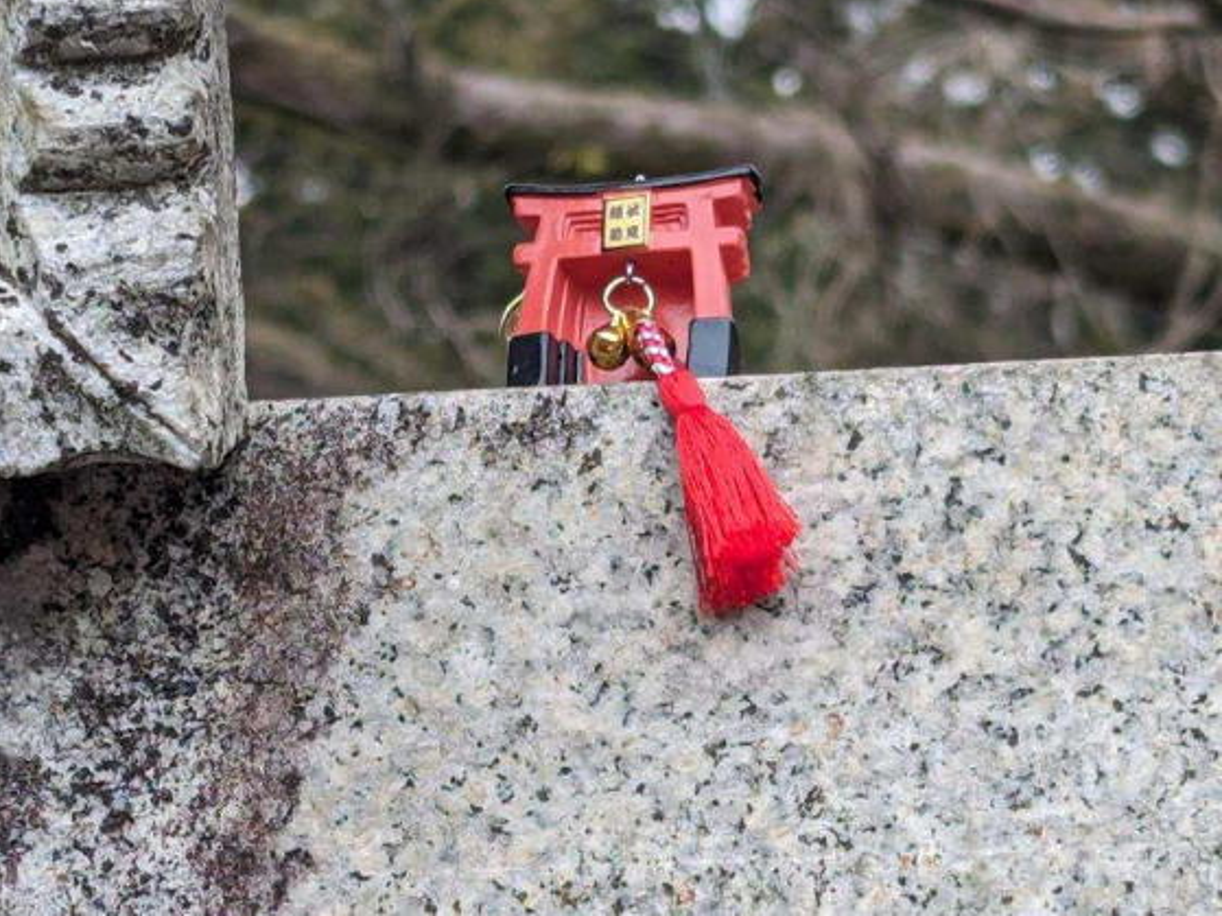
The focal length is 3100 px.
**Question:** Let me know whether the red tassel is farther from the camera than 25cm. Answer in JSON.
**Answer:** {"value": true}

**Question:** From the camera, how far is the small charm ornament? (in centimetres) Answer in JSON.
**Answer:** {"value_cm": 48.0}

**Question:** In this image, is the spot at (x=121, y=108) over 26cm away from the camera? Answer in JSON.
**Answer:** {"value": true}

